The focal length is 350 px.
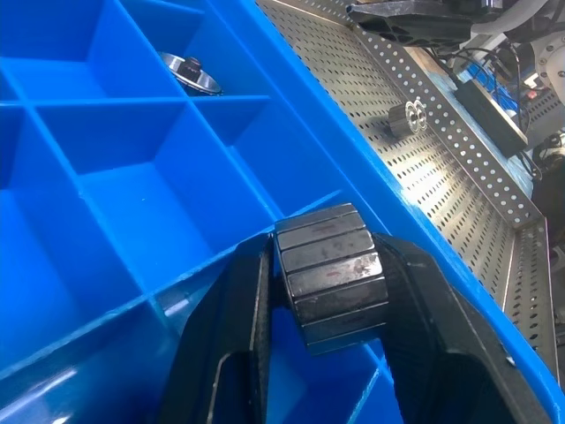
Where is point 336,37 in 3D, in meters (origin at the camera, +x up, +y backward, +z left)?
(0.243, -0.474, -0.077)

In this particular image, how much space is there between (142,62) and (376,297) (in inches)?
4.72

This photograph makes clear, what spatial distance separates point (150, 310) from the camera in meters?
0.09

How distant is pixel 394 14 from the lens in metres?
0.17

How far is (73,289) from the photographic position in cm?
10.3

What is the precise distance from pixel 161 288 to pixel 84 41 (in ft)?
0.38

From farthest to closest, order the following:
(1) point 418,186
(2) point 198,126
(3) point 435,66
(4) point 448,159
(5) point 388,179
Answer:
(3) point 435,66
(4) point 448,159
(1) point 418,186
(5) point 388,179
(2) point 198,126

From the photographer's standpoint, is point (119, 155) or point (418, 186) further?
point (418, 186)

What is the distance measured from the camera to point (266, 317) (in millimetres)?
71

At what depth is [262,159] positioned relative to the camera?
170mm

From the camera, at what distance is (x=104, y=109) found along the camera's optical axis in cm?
10.4

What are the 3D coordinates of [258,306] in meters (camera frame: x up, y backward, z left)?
(-0.017, -0.064, 0.004)

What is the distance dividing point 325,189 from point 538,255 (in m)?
0.39

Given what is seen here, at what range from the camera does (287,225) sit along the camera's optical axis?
0.289ft

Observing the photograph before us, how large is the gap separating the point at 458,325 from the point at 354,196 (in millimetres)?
94

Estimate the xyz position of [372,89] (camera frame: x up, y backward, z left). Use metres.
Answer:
(0.162, -0.451, -0.120)

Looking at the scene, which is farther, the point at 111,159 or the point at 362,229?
the point at 111,159

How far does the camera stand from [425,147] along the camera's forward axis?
46.1 centimetres

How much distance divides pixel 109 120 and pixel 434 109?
52.4 cm

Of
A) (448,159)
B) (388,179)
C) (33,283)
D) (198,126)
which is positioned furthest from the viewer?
(448,159)

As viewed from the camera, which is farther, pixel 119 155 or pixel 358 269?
pixel 119 155

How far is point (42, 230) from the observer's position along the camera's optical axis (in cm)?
10.3
